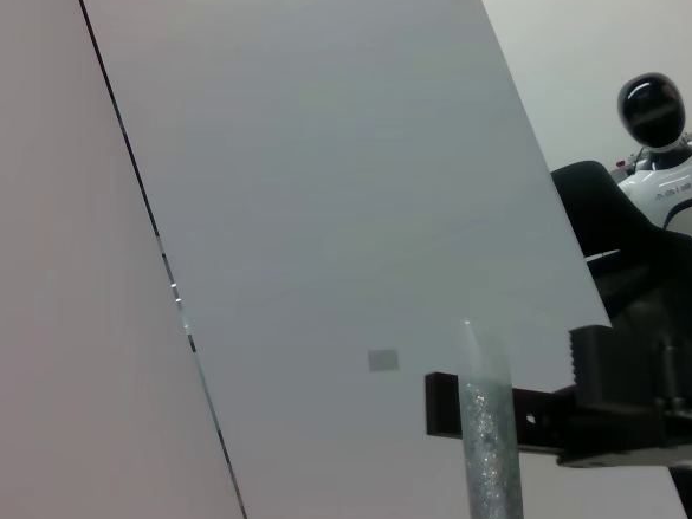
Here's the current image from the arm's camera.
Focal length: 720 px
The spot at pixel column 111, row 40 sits 0.790 m from the camera.
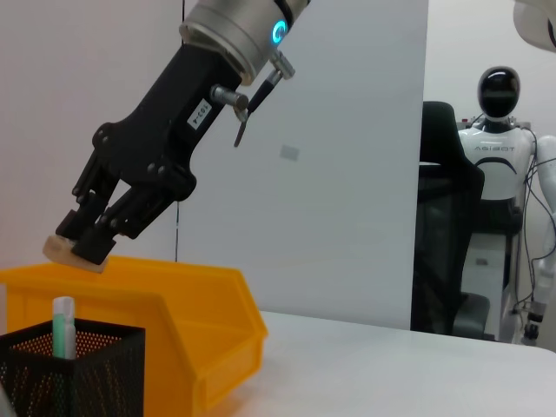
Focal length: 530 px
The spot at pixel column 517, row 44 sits 2.463 m from the camera.
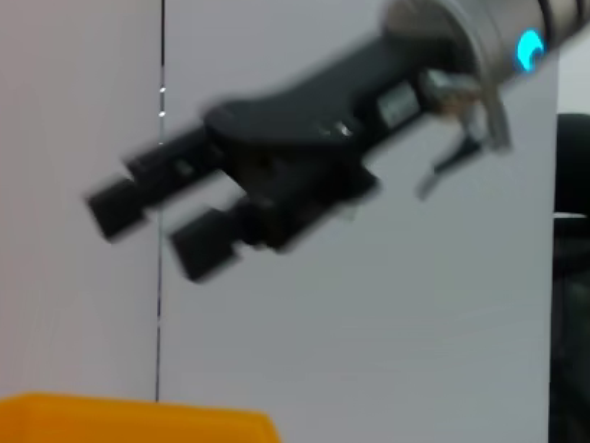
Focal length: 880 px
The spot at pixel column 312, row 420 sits 0.872 m from the camera.
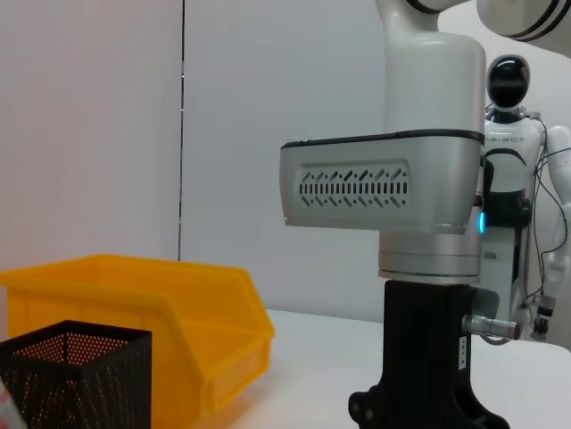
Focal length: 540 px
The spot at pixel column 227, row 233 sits 0.897 m from the camera.
